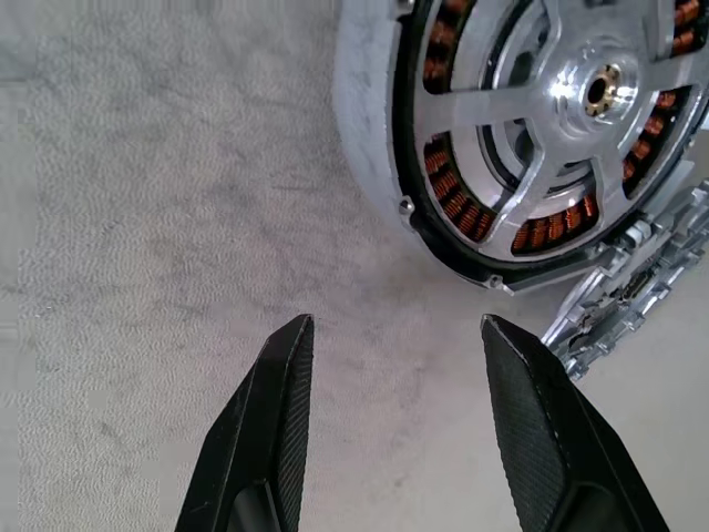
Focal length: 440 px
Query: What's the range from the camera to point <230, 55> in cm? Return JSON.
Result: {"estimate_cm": 9.3}
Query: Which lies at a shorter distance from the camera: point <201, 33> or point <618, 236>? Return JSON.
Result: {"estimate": "point <201, 33>"}
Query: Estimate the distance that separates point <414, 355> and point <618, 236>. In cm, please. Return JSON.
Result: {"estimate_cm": 7.8}
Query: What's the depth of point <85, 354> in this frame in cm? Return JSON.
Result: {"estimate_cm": 11.4}
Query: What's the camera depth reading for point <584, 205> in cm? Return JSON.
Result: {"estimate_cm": 11.8}
